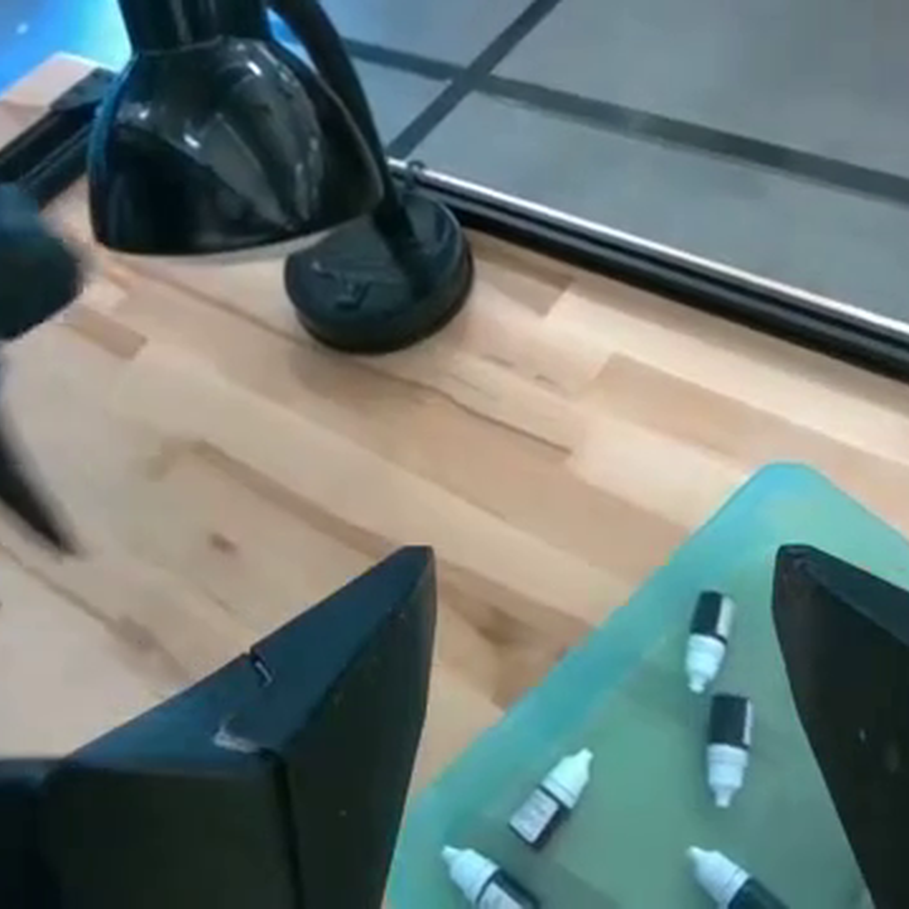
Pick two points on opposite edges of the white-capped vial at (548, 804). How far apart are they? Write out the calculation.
Actual size ≈ 4.8 cm
Opposite edges: (523, 836), (591, 752)
Size in the image = √((591 − 523)² + (836 − 752)²) = 108 px
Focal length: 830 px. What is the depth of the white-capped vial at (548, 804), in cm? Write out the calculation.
Distance = focal length × actual size ÷ size in the image = 830 × 4.8 ÷ 108 = 36.9 cm
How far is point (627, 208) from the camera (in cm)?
188.9
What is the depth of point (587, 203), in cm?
191.7
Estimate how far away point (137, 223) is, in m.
0.330
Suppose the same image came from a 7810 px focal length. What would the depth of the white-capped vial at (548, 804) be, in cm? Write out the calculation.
Distance = focal length × actual size ÷ size in the image = 7810 × 4.8 ÷ 108 = 347.1 cm
